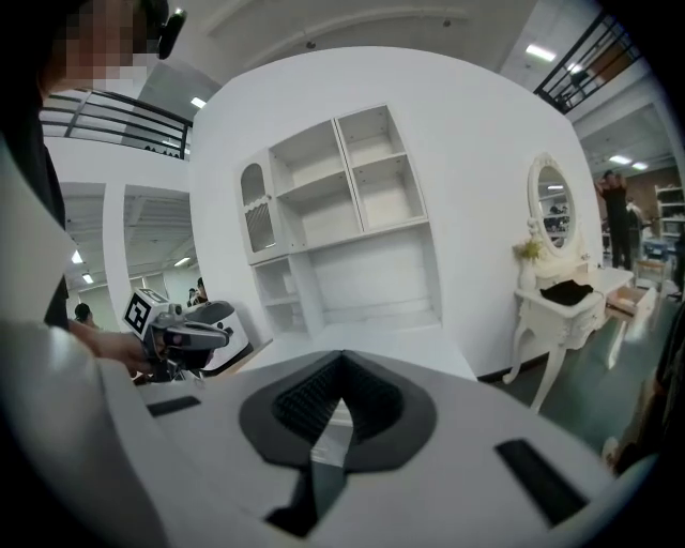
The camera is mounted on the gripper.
Comparing how far point (293, 318) and point (390, 297) are from the camera, the farther is point (293, 318).
In this photo, of point (269, 170) and point (297, 172), the more distant one is point (297, 172).
Comparing point (326, 154) and point (446, 196), the more distant object is point (326, 154).
Point (377, 276) appears at a camera distance of 903 mm.
A string stretched from point (297, 172) to point (377, 276) would measure 817 mm.
